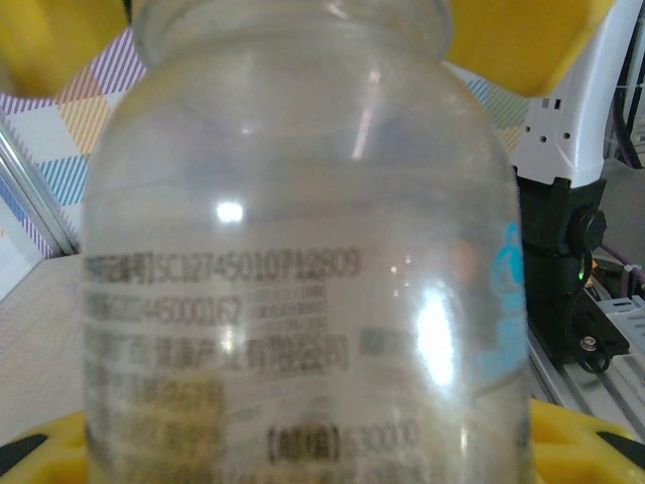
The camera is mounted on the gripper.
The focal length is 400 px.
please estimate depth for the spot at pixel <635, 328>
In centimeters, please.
38.3
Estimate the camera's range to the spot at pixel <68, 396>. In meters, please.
0.445
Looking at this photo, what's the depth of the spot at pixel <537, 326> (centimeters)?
39.6
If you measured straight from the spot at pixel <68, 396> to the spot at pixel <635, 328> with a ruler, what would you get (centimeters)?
60.5
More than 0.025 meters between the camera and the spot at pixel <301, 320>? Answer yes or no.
yes
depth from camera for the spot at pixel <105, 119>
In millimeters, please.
670
